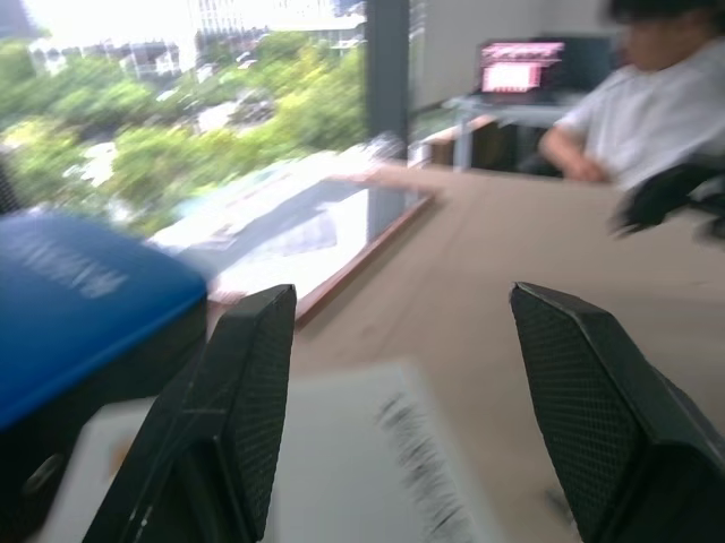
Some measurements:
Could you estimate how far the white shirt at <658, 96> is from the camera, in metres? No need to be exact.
0.96
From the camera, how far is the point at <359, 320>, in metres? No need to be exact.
0.46
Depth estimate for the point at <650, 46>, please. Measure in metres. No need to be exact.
0.94
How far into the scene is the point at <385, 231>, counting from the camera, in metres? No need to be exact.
0.61
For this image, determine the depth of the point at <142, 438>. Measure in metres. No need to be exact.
0.06
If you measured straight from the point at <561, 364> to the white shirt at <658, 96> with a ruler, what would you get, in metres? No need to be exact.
1.14
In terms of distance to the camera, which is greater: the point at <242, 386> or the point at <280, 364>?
point at <280, 364>
